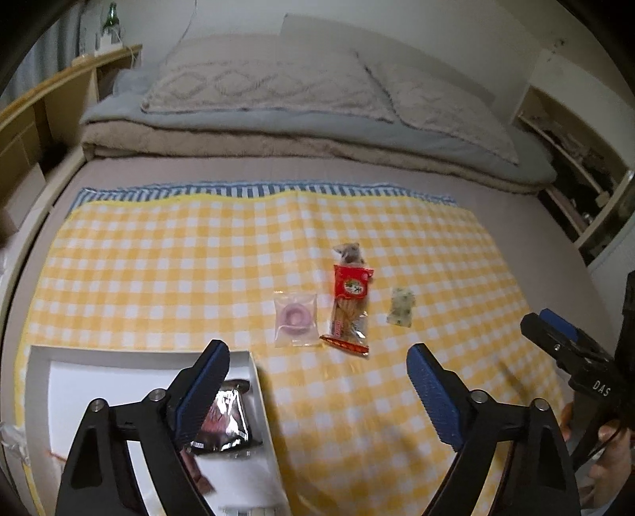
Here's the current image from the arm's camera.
Does the gap between the lens and the red-topped stick pack at (349, 308) exceed 0.2 m?
A. No B. Yes
Answer: B.
Give the depth of the yellow checked cloth at (159, 270) relative to the camera.
A. 0.270 m B. 0.397 m
Answer: A.
In this picture, how far from the camera is the small brown sweet at (349, 252)?
A. 0.040 m B. 0.353 m C. 0.083 m D. 0.171 m
Answer: B.
Tell which is farther away: the white tray at (251, 370) or the point at (134, 233).
A. the white tray at (251, 370) B. the point at (134, 233)
Answer: B.
Hey, which is nearer the camera, the dark wrapped snack at (226, 417) or the pale green sweet at (402, 308)?
A. the pale green sweet B. the dark wrapped snack
Answer: B.
Please identify which of the point at (384, 278) and the point at (418, 245) is nearest the camera.
A. the point at (384, 278) B. the point at (418, 245)
Answer: A.
what depth is the point at (306, 234) at
A. 0.113 m B. 0.354 m C. 0.064 m D. 0.200 m
Answer: B.
